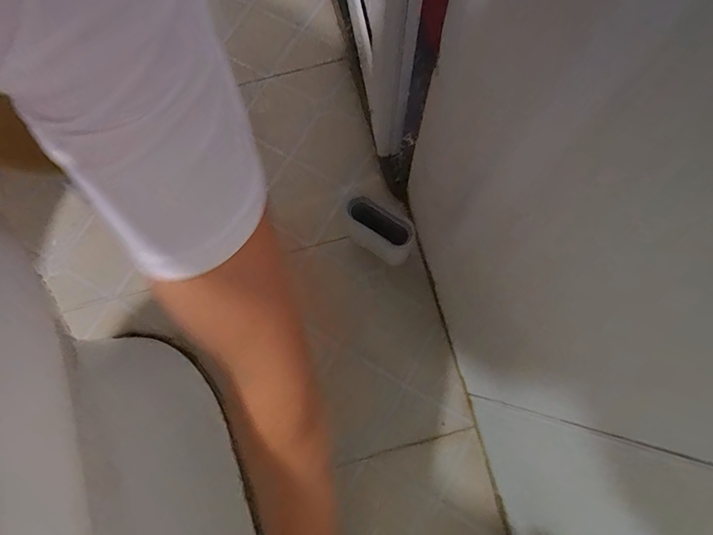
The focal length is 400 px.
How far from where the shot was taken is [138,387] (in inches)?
19.46

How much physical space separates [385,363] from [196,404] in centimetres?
25.3

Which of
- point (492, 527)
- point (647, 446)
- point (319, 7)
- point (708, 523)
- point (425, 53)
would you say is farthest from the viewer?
point (319, 7)

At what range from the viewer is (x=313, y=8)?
68.0cm

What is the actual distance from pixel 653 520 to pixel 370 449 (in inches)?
14.50

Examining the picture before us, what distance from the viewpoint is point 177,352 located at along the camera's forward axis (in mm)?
543

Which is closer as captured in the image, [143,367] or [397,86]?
[397,86]

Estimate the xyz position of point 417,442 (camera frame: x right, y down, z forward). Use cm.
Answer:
(8.1, 23.0, 52.3)

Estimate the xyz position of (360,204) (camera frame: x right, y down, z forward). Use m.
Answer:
(0.005, -0.079, 0.503)

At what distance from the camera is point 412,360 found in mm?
538

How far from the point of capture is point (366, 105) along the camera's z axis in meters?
0.592

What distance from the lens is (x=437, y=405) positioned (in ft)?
1.728

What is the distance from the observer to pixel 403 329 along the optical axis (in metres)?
0.548

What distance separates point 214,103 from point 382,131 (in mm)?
363

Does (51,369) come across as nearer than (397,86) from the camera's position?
Yes

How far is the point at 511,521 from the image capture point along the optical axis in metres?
0.482

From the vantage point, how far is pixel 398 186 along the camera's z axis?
1.931ft

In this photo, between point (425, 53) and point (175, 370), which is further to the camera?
point (175, 370)

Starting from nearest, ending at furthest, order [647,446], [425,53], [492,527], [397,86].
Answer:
[647,446] → [425,53] → [397,86] → [492,527]

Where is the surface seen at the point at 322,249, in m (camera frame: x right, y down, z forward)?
(-0.048, -0.026, 0.573)

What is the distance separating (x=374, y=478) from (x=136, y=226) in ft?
1.488

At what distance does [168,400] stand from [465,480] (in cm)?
39.3

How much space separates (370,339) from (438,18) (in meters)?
0.381
